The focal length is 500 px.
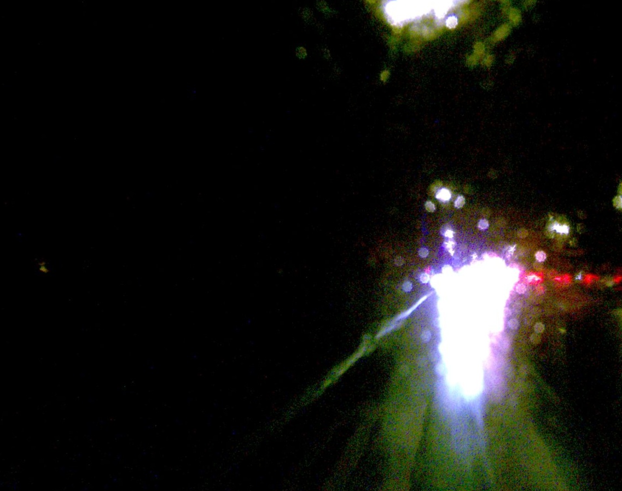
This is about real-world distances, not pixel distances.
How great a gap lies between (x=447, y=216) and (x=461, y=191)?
20868 millimetres

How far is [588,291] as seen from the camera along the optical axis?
91.5 feet

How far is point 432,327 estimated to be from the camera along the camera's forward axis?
14450 mm

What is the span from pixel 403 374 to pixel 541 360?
8.60 feet

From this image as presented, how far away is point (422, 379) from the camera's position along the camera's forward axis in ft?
24.2

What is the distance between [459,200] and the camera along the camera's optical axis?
28.9 metres

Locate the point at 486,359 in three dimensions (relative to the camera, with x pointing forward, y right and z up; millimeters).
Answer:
(8862, 3214, -2145)

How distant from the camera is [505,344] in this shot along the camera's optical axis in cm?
1044

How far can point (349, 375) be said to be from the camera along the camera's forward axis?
331 inches

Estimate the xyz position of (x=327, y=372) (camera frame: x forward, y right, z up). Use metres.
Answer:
(8.03, 0.24, -2.00)

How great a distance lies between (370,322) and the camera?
14875 millimetres

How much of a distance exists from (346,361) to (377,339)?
2.87m

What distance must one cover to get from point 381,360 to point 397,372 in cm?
130

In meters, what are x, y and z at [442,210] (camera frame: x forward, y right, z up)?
(47.45, 12.49, 3.55)

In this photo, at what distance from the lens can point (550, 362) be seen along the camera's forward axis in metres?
8.07

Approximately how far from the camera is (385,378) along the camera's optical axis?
25.4ft
